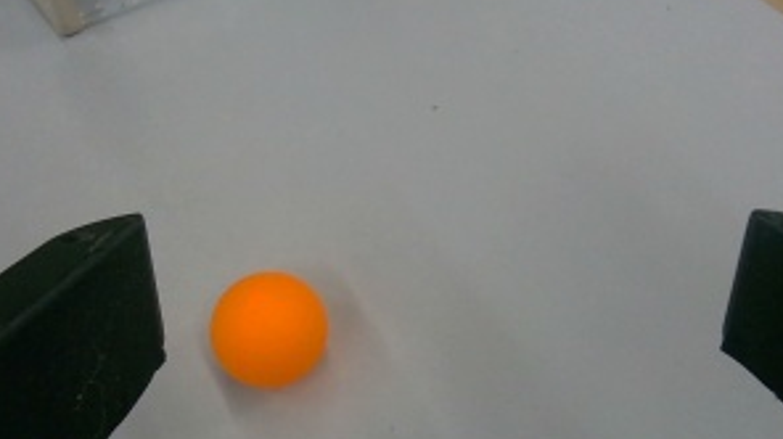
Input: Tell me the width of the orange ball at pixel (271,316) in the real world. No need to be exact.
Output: 4 centimetres.
